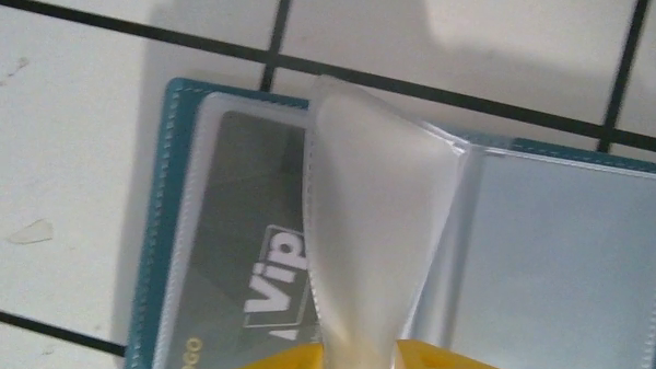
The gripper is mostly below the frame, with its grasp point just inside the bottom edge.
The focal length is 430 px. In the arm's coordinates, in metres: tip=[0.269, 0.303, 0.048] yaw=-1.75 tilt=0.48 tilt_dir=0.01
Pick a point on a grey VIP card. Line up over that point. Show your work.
Grey VIP card: at (246, 310)
Going straight down, the gripper lands at: (364, 344)
Gap right in the picture ≈ -0.035 m
Gap up in the picture ≈ 0.006 m
Picture right, in the arm's axes = (cos(yaw), sin(yaw)) = (cos(-1.75), sin(-1.75)) = (-0.178, -0.984)
Picture up, in the arm's axes = (-sin(yaw), cos(yaw)) = (0.984, -0.178)
Move = gap right × picture right + gap up × picture up = -0.035 × (-0.178, -0.984) + 0.006 × (0.984, -0.178) = (0.012, 0.033) m
Target = tip + move = (0.269, 0.303) + (0.012, 0.033) = (0.281, 0.336) m
Length of the move = √(0.012² + 0.033²) = 0.035 m
Lined up before moving (within 0.02 m)? 0.035 ≥ 0.02, so no
